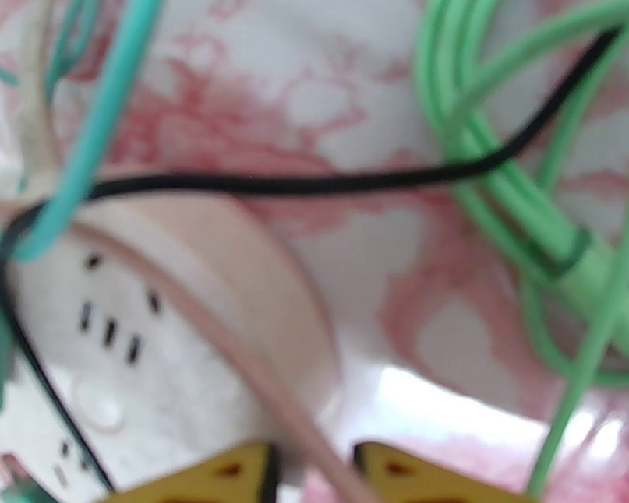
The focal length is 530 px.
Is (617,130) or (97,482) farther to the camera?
(97,482)

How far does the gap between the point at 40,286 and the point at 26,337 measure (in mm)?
12

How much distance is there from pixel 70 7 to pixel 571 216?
0.136 m

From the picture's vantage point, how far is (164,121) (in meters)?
0.119

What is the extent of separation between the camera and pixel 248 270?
94 mm

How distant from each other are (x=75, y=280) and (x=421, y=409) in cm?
7.9

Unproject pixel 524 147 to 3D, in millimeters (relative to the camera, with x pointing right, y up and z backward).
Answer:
(37, 18, -84)

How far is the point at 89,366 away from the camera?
10.3cm

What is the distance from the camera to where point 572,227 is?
0.082 metres

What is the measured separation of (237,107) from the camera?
4.30 inches

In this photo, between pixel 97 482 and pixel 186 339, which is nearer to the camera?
pixel 186 339

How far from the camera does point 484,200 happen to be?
0.088 metres

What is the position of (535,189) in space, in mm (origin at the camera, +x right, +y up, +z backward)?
(39, 10, -85)

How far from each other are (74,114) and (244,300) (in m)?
0.085

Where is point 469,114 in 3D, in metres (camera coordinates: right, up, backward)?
(0.027, 0.023, -0.084)

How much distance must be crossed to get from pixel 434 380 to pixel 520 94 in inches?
2.41

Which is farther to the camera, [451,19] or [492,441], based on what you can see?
[492,441]

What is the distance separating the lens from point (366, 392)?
0.116m

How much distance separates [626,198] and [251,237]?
0.072 m

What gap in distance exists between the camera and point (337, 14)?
94 mm

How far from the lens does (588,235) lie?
7.9 cm
